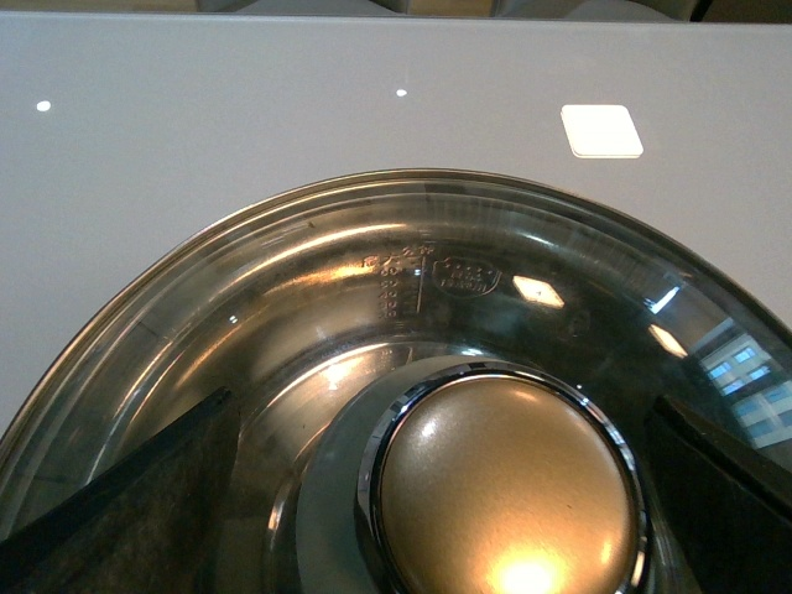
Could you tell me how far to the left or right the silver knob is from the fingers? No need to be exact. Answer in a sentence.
The lateral move that lines the hand up with the silver knob is 8 mm right.

